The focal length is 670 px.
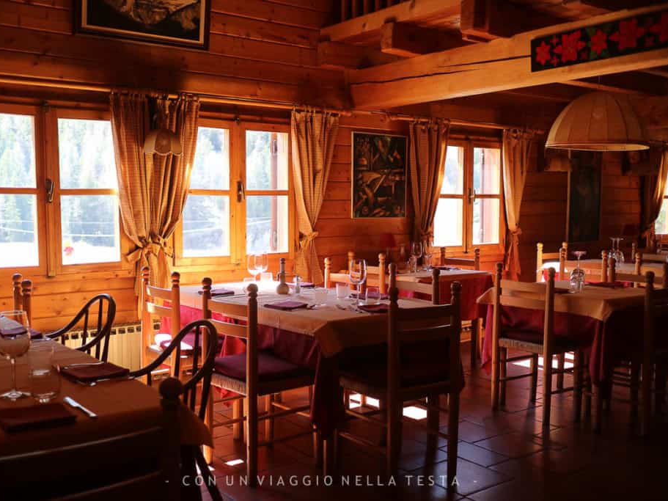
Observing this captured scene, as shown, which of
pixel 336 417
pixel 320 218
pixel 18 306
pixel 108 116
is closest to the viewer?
pixel 336 417

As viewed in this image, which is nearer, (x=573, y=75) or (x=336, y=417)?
(x=336, y=417)

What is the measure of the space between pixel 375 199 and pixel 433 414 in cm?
329

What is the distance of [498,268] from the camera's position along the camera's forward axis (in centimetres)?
443

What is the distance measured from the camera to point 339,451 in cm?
357

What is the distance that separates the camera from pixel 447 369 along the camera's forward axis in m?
3.42

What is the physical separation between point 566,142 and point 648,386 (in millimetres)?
1519

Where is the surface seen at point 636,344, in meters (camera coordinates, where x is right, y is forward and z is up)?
(1.88, 4.22, -0.58)

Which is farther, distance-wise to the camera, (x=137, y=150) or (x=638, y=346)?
(x=137, y=150)

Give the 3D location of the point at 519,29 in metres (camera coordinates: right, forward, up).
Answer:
(1.34, 4.89, 1.59)

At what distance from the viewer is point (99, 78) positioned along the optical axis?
16.2ft

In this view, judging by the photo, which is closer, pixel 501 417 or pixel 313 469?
pixel 313 469

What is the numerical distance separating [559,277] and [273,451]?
3.89 metres

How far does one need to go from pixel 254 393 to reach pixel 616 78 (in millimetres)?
5423

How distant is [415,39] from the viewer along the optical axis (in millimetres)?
5384

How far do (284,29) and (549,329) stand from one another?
3523 mm

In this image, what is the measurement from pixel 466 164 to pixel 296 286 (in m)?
3.85

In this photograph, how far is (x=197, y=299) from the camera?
13.3ft

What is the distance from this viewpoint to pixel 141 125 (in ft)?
16.7

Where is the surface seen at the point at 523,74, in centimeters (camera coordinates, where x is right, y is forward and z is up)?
(137, 490, 127)

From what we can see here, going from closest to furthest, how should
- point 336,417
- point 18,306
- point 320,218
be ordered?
point 336,417, point 18,306, point 320,218

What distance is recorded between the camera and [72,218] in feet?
16.3

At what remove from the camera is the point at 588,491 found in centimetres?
323
